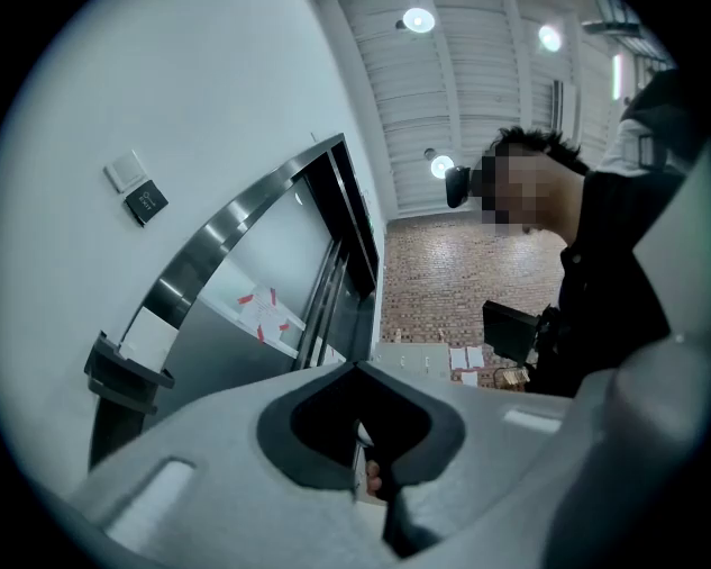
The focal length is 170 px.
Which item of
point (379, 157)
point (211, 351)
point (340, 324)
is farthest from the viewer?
point (379, 157)

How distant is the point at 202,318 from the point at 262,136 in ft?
2.83

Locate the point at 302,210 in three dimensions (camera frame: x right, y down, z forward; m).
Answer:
(-0.421, -0.586, 1.252)

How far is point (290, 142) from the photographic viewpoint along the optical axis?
0.80 m

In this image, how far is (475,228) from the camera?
12.226ft

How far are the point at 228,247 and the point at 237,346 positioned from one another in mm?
453

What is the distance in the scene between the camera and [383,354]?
6.809 feet

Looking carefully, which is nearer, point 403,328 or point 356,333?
point 356,333

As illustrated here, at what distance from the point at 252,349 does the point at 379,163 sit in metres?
4.69

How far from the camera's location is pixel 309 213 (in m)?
1.35

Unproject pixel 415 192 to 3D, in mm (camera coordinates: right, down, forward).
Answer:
(1760, -2717, 4491)

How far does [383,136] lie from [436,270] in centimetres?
346.8

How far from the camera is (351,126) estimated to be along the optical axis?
226.9 cm

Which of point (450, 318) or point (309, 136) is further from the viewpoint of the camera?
point (450, 318)

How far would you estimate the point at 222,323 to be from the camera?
2.006 ft

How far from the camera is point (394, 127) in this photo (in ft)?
10.81

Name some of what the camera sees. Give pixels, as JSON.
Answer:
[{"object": "roll", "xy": [149, 334]}]

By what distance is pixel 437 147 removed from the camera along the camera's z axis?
11.465ft
